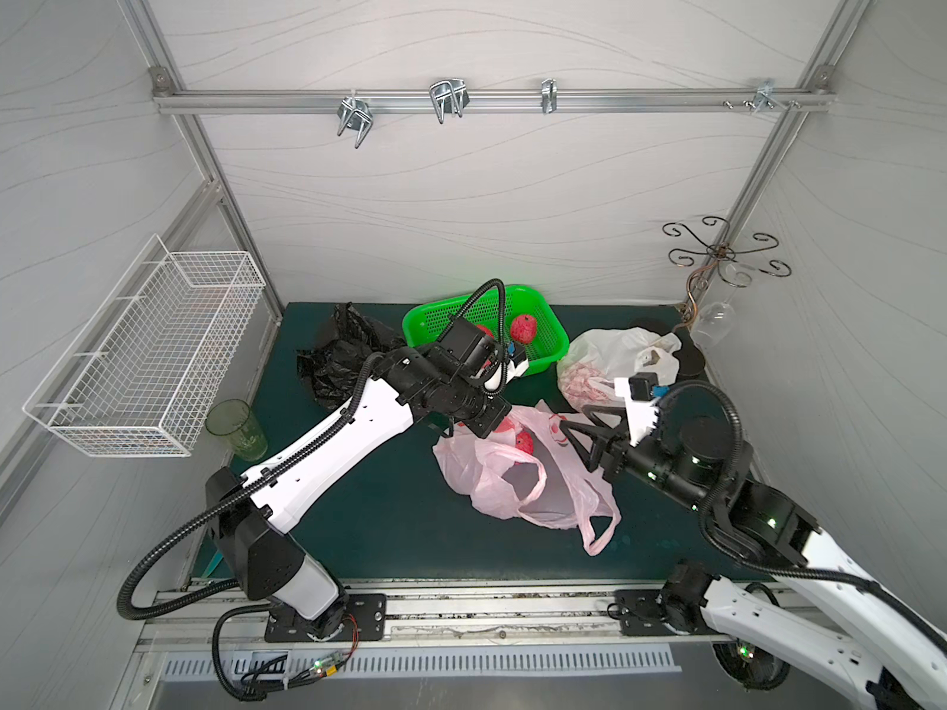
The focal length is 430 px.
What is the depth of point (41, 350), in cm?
57.5
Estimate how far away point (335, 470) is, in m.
0.460
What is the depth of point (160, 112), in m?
0.804
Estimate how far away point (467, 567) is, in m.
0.804
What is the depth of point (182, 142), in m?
0.873
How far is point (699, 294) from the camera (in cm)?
121.8
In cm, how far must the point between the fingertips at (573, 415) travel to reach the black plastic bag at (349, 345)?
54.7
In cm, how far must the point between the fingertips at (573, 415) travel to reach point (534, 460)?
9.1
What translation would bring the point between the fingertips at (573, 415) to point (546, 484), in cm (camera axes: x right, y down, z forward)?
-4.9, 9.1, -4.6
